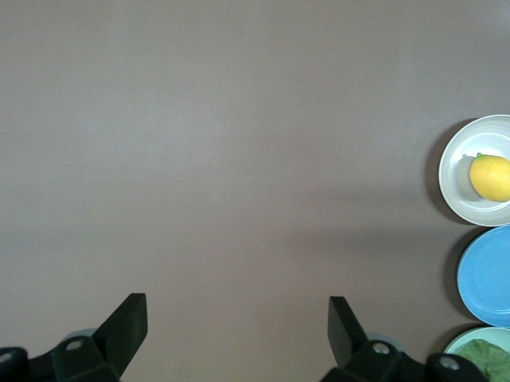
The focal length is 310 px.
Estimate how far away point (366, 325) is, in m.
0.602
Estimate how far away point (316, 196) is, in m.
0.579
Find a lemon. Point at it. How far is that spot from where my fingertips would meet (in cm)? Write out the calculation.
Where the fingertips would meet: at (238, 311), depth ≈ 16.4 cm
Lemon: at (489, 173), depth ≈ 50.9 cm
Ahead = object depth − fingertip depth = 50.9 − 16.4 = 34.5 cm
Right of the fingertips ≈ 39.6 cm
Down from the fingertips ≈ -9.8 cm
Distance = √(ahead² + right² + down²) = √(34.5² + 39.6² + (-9.8)²) = 53.4 cm
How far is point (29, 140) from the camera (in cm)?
57.8
